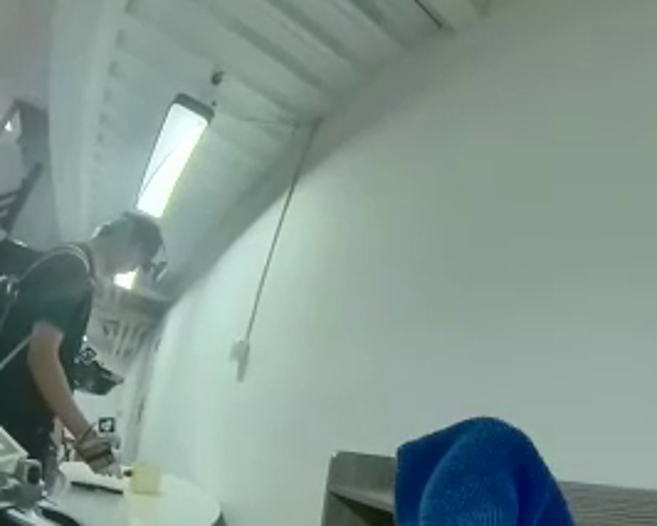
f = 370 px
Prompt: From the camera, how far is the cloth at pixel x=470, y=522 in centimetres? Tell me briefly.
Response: The camera is 7.7 cm from the cloth at pixel x=470, y=522.

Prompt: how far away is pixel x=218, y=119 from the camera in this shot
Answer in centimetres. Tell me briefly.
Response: About 225.1 cm.

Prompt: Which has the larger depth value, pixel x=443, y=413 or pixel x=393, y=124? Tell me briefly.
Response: The farther one is pixel x=393, y=124.

